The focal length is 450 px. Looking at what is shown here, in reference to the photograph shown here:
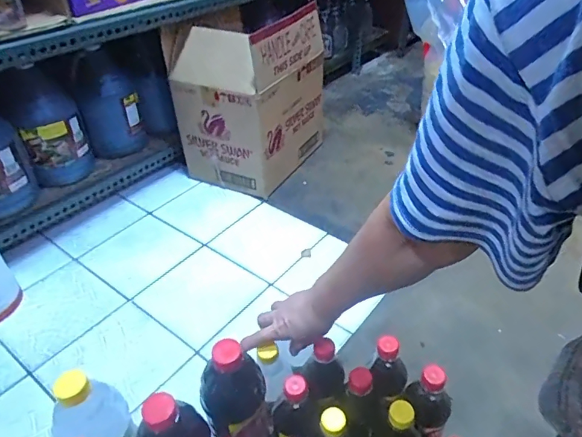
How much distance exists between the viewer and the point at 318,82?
1242 millimetres

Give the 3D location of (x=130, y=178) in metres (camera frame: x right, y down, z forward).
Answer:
(-0.418, -0.104, 1.179)

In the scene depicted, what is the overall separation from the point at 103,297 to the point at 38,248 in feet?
0.762

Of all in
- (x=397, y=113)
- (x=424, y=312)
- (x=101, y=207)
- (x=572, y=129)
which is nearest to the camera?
(x=572, y=129)

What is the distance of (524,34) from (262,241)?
0.893 meters

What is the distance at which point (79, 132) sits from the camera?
104.7 cm

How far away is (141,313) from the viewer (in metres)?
0.883

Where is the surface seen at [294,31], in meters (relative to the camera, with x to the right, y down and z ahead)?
(0.009, -0.441, 1.042)

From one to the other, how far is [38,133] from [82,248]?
0.888ft

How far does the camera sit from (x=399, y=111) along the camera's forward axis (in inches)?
59.52

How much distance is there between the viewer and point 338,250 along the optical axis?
39.76 inches

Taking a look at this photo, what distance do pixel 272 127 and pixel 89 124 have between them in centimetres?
42.6

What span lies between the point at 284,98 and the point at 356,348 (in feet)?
2.018

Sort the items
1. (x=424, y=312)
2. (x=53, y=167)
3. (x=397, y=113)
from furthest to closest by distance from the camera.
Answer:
1. (x=397, y=113)
2. (x=53, y=167)
3. (x=424, y=312)

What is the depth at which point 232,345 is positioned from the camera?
0.492 m

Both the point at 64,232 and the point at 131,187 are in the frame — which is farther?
the point at 131,187

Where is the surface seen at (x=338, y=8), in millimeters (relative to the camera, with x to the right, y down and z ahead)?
(178, -793, 1669)

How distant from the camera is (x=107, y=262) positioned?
3.374 ft

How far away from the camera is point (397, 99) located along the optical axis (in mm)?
1624

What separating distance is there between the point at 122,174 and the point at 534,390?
1.017 metres

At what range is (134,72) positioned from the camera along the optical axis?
1.057 m

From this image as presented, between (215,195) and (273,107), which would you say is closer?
(273,107)

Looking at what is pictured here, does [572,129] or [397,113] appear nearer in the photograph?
[572,129]
